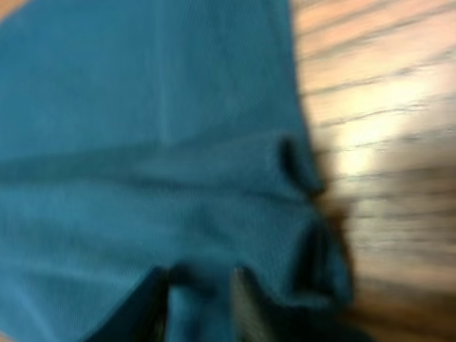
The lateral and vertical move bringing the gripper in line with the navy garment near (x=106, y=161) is 4.4 centimetres left and 1.5 centimetres up.
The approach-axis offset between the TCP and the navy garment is 6.1 centimetres.
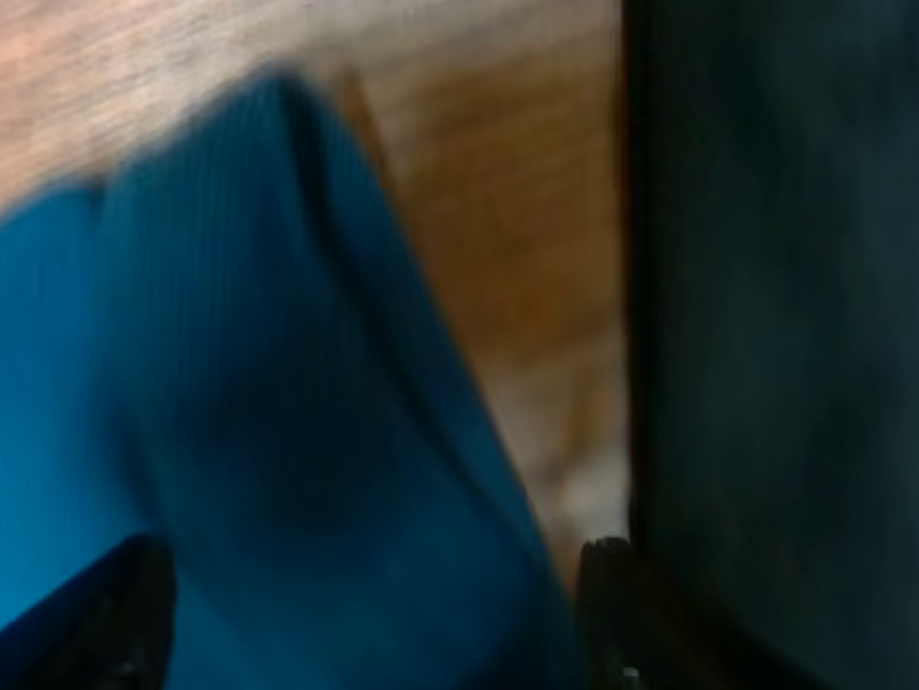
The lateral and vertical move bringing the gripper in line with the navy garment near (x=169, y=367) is 2.9 centimetres left and 1.9 centimetres up.
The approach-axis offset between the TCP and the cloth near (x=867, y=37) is 2.1 centimetres.
